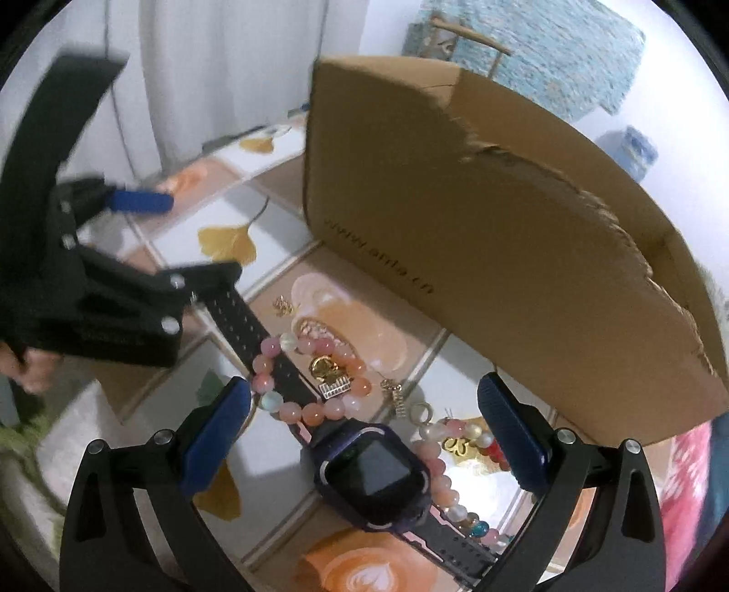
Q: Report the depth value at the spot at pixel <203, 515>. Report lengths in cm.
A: ~9.9 cm
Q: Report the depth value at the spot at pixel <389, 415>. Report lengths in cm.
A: ~15.0 cm
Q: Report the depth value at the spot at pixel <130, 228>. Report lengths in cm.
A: ~18.1 cm
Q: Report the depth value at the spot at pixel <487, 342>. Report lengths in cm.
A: ~15.6 cm
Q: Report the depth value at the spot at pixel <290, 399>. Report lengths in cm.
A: ~14.4 cm
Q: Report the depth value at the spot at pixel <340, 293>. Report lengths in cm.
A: ~18.6 cm
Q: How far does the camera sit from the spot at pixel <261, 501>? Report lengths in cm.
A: ~11.1 cm
